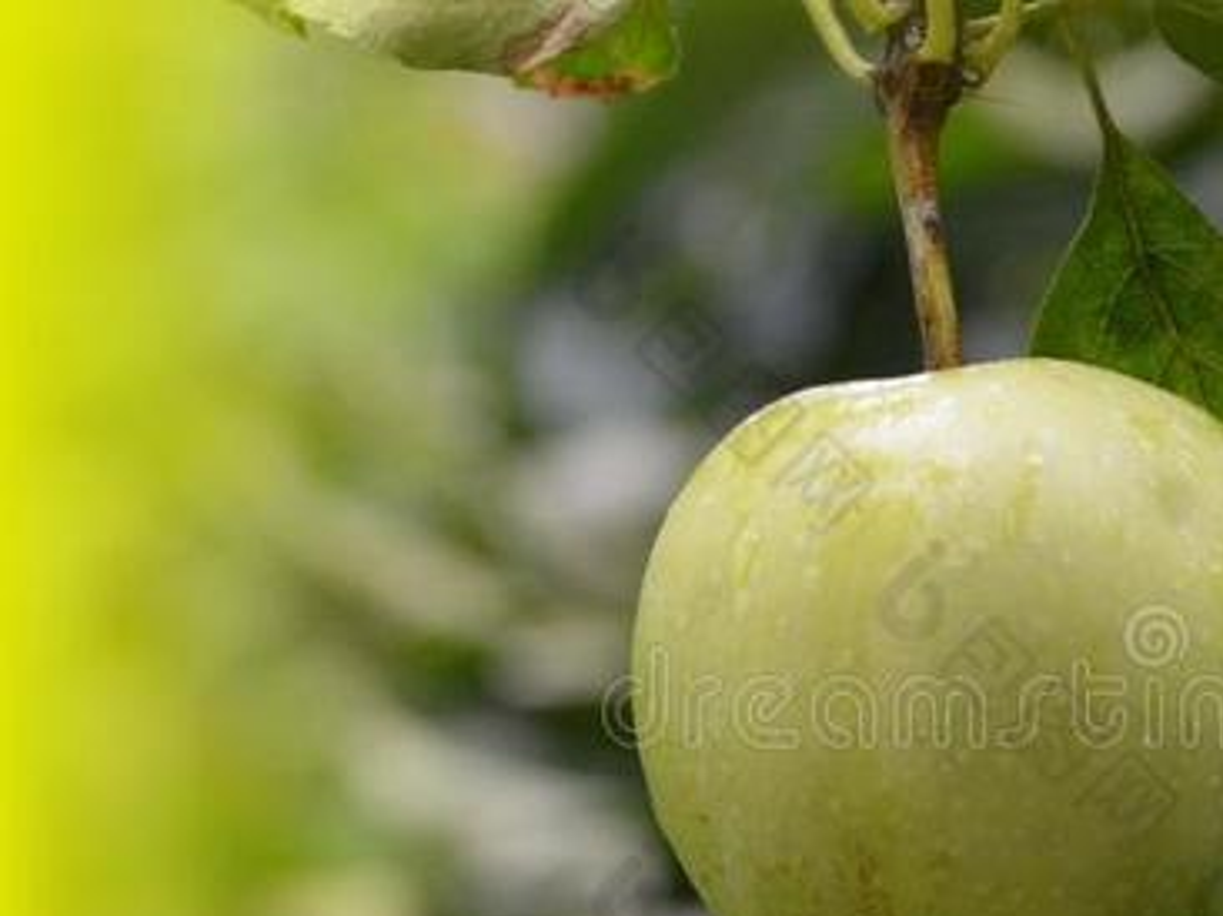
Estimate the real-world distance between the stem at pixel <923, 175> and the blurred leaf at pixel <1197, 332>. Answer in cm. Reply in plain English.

I'd say 5.5 cm.

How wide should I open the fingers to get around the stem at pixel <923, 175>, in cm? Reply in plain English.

About 0.5 cm across.

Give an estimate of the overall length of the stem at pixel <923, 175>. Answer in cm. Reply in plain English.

Probably 3.5 cm.

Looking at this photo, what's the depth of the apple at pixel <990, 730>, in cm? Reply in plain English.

Looks like 39.4 cm.

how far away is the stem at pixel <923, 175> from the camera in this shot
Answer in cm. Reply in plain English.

Its depth is about 39.9 cm.

